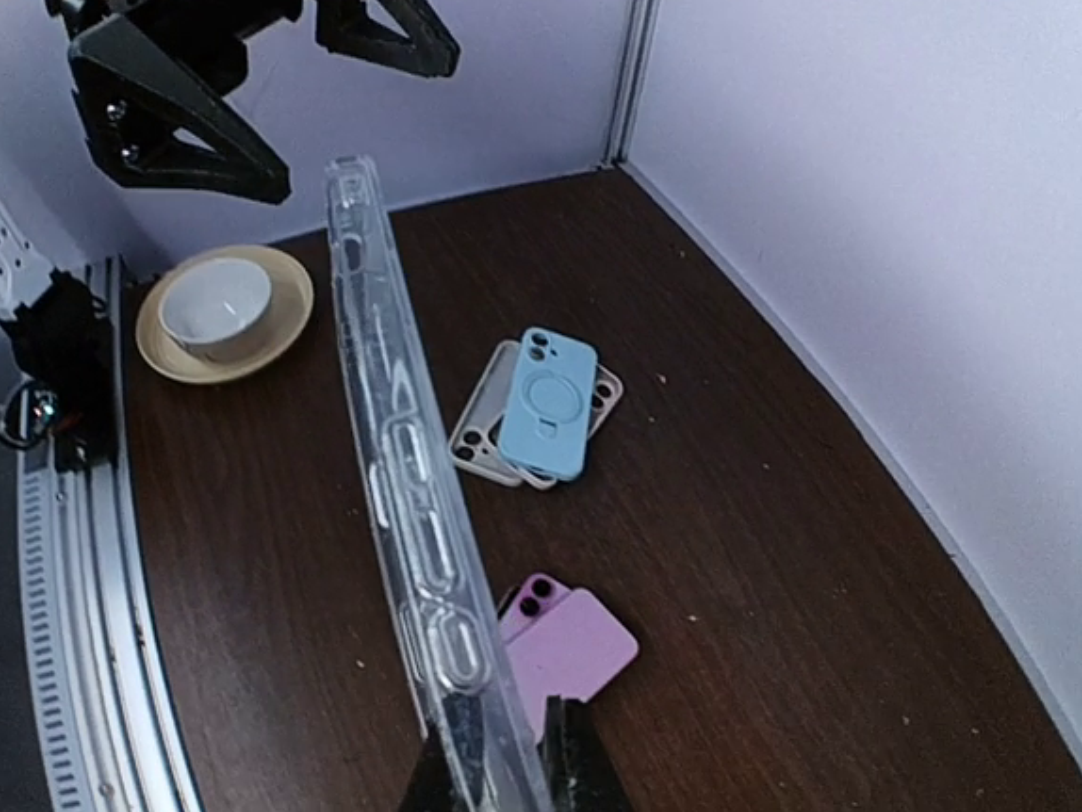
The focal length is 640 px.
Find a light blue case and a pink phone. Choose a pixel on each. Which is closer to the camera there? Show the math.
Light blue case: at (545, 426), depth ~ 54.4 cm
Pink phone: at (573, 647), depth ~ 43.4 cm
Compare the depths: 43.4 < 54.4
Answer: pink phone
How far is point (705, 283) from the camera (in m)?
0.731
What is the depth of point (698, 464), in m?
0.575
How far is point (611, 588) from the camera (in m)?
0.496
